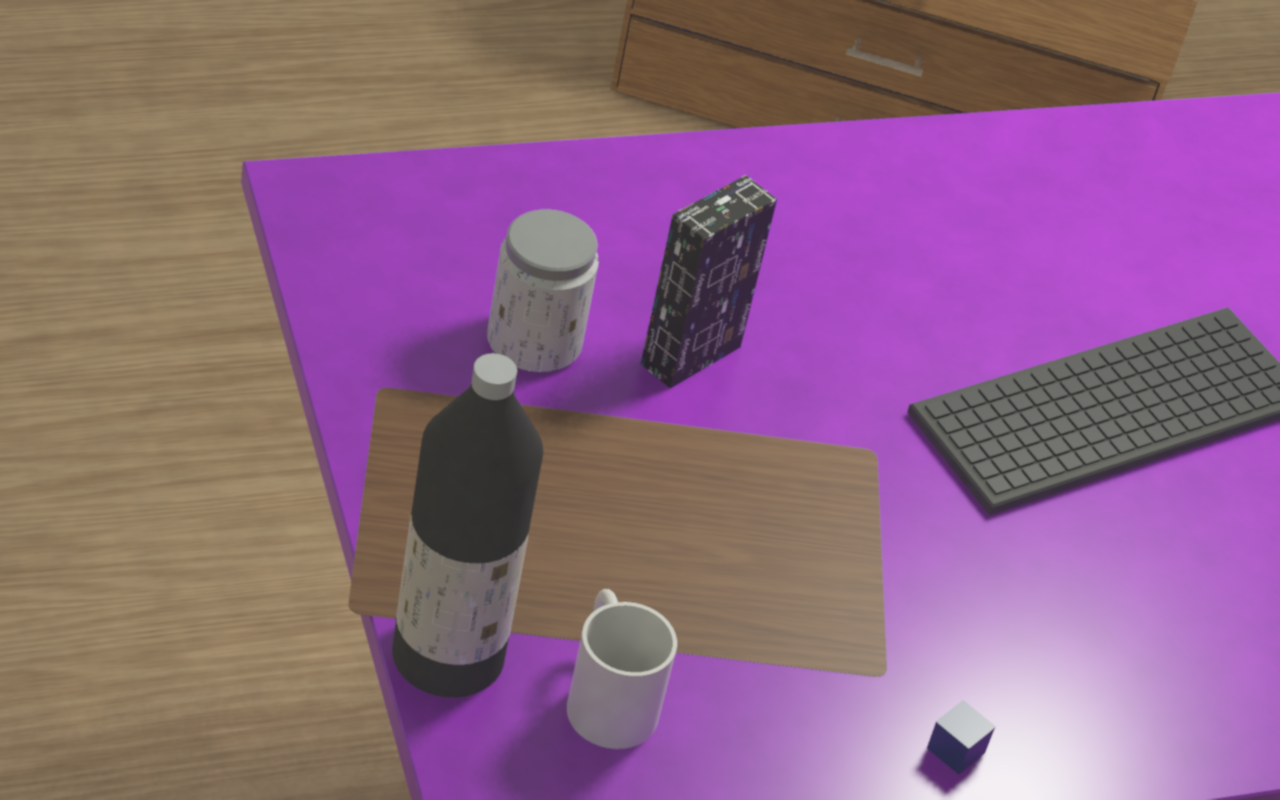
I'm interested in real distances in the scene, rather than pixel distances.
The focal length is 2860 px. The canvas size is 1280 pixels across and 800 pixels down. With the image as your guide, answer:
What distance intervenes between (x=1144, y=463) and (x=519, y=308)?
561 mm

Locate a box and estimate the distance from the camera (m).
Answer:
(707, 280), 2.385 m

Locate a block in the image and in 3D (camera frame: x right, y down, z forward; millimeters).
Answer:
[960, 737], at (246, 259, 2188)

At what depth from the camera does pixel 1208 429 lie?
2506 millimetres

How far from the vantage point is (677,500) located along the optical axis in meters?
2.366

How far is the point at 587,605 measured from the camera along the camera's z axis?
2.269 meters

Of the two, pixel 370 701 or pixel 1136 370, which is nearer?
pixel 1136 370

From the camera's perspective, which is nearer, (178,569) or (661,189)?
(661,189)

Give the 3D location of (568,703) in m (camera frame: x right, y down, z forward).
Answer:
(-0.055, 0.232, 2.185)

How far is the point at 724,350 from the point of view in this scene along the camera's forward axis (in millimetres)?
2488

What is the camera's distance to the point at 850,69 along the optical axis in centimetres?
407.6

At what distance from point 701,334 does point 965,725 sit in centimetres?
43.6

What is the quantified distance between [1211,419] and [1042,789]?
1.501ft

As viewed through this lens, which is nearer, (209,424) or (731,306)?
(731,306)

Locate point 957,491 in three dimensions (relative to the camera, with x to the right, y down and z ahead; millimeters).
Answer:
(269, 78, 2424)

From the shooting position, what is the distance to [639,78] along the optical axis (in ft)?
13.744

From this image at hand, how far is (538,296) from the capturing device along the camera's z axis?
7.805ft

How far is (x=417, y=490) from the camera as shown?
2.067 m

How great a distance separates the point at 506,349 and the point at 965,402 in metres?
0.402
